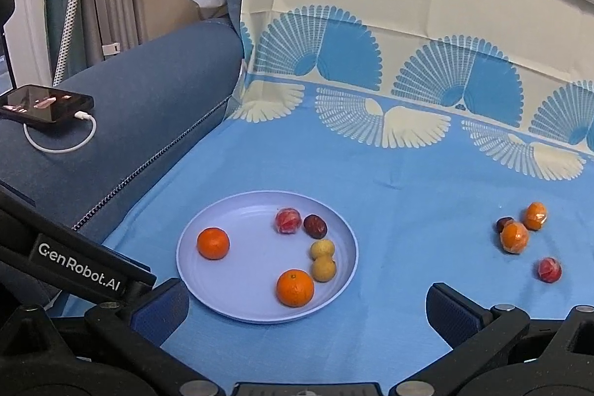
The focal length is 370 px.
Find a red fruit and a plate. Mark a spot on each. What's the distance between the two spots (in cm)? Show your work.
Red fruit: at (287, 219), depth ≈ 43.4 cm
Plate: at (236, 285), depth ≈ 37.8 cm
Difference across the image ≈ 8.5 cm
Depth difference = 43.4 - 37.8 = 5.6 cm
Total distance = √(difference across the image² + depth difference²) = √(8.5² + 5.6²) = 10.2 cm
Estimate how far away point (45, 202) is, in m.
0.32
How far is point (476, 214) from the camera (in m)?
0.48
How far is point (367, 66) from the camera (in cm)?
70.2
